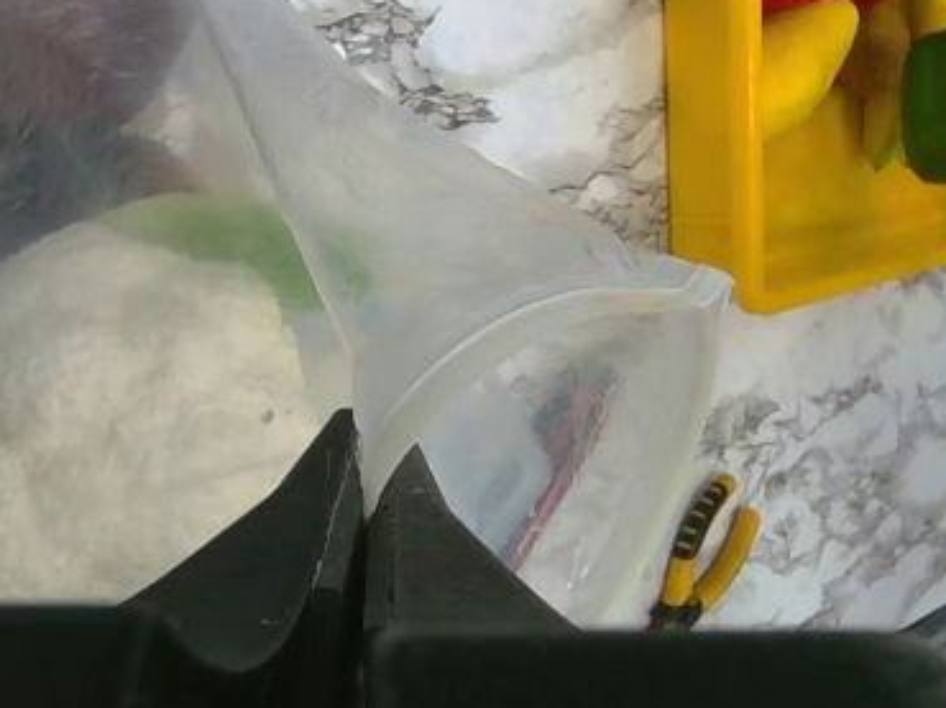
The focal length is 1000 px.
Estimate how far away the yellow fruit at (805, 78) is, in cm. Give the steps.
True span ~ 6.3 cm
Edge pixels: (802, 122), (812, 5)
Span in pixels = sqrt((812 - 802)**2 + (122 - 5)**2) = 117 px
Depth = focal length * true span / span in pixels = 1000 * 6.3 / 117 = 53.8 cm
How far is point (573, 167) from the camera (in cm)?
50.2
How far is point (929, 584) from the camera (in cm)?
82.7
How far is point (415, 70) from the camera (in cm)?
43.3
